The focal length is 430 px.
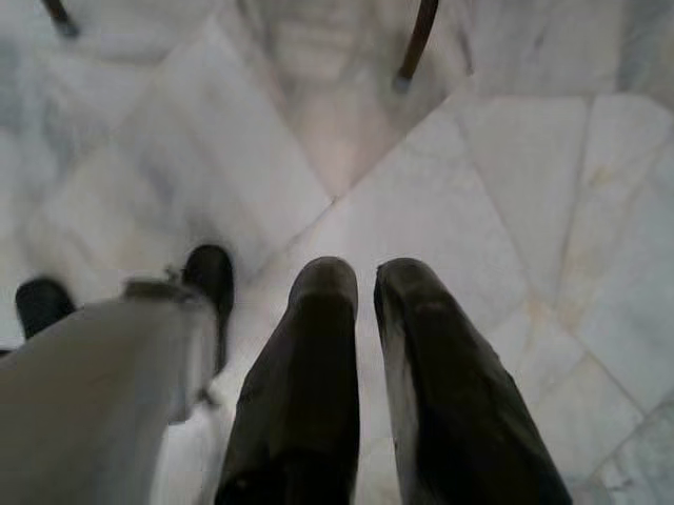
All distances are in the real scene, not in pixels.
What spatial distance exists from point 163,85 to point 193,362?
0.47 metres

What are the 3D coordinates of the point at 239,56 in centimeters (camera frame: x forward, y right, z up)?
(62.0, -13.9, 27.7)

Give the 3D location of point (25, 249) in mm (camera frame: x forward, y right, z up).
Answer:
(615, -447, -5)

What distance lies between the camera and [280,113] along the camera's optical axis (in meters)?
0.64

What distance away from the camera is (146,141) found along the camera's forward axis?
61.8 cm

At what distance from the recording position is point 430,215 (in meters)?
0.67

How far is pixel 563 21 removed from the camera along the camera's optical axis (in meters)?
0.68

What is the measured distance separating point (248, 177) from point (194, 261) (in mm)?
147

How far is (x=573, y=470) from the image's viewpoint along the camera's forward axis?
761 mm

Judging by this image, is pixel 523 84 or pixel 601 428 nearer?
pixel 523 84

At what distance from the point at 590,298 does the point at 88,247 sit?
2.644ft

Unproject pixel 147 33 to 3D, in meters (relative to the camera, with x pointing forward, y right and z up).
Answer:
(0.602, -0.265, 0.302)

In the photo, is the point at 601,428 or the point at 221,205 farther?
the point at 601,428

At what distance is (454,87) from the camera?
66.1cm

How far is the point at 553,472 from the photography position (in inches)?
2.47

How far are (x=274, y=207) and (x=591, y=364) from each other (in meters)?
0.60

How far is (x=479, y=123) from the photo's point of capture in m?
0.67

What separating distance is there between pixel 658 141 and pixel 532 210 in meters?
0.25

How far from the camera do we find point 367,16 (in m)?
0.63

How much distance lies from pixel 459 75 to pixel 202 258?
0.48 meters

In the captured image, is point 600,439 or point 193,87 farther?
point 600,439
